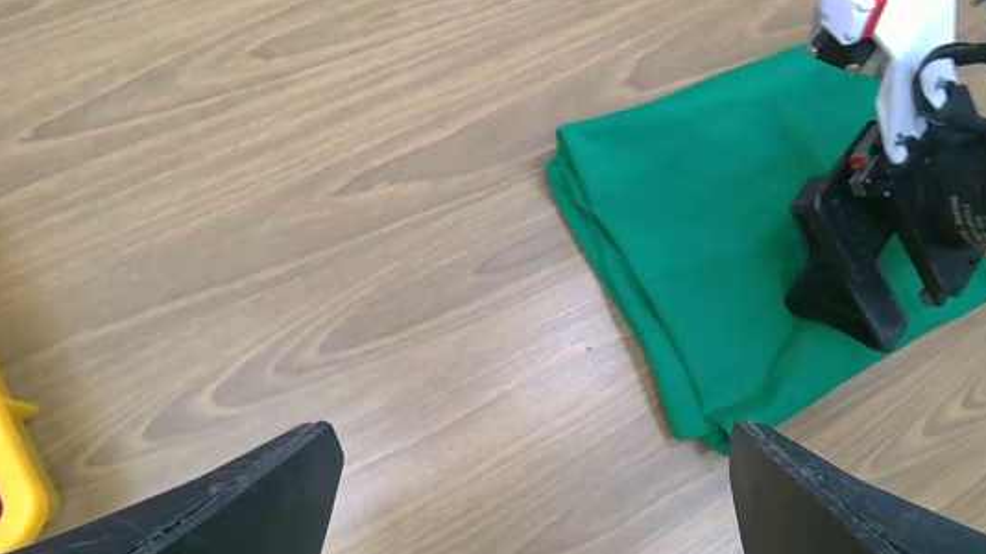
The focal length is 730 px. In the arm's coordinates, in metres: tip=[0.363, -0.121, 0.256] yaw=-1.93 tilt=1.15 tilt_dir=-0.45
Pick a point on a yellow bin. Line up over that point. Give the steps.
Yellow bin: at (12, 499)
Going straight down, the gripper lands at: (463, 503)
Gap right in the picture ≈ -0.182 m
Gap up in the picture ≈ -0.003 m
Picture right, in the arm's axes = (cos(yaw), sin(yaw)) = (cos(-1.93), sin(-1.93)) = (-0.352, -0.936)
Picture up, in the arm's axes = (-sin(yaw), cos(yaw)) = (0.936, -0.352)
Move = gap right * picture right + gap up * picture up = -0.182 * (-0.352, -0.936) + (-0.003) * (0.936, -0.352) = (0.061, 0.171) m
Goal = tip + move = (0.363, -0.121) + (0.061, 0.171) = (0.424, 0.050) m
Length of the move = sqrt(0.061^2 + 0.171^2) = 0.182 m
Already lined up (within 0.02 m)? 0.182 >= 0.02, so no
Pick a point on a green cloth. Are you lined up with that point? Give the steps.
Green cloth: at (673, 189)
Going straight down, the gripper lands at: (463, 503)
Gap right in the picture ≈ 0.120 m
Gap up in the picture ≈ 0.186 m
Picture right, in the arm's axes = (cos(yaw), sin(yaw)) = (cos(-1.93), sin(-1.93)) = (-0.352, -0.936)
Picture up, in the arm's axes = (-sin(yaw), cos(yaw)) = (0.936, -0.352)
Move = gap right * picture right + gap up * picture up = 0.120 * (-0.352, -0.936) + 0.186 * (0.936, -0.352) = (0.132, -0.178) m
Goal = tip + move = (0.363, -0.121) + (0.132, -0.178) = (0.495, -0.299) m
Length of the move = sqrt(0.132^2 + (-0.178)^2) = 0.222 m
Lined up (within 0.02 m)? 0.222 >= 0.02, so no
